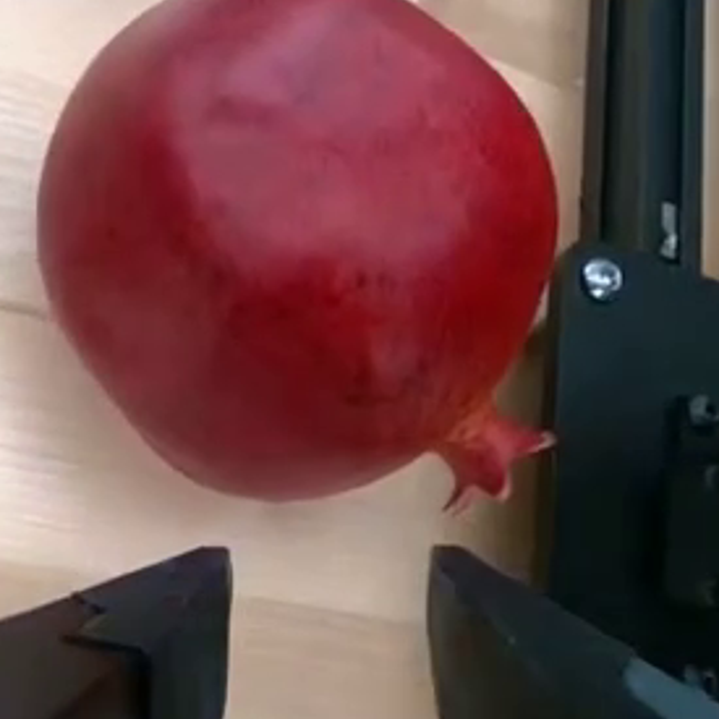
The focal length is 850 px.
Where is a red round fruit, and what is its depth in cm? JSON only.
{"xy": [299, 228], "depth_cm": 10.3}
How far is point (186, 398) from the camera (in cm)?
11.9
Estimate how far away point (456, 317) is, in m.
0.111
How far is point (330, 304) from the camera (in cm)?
10.4
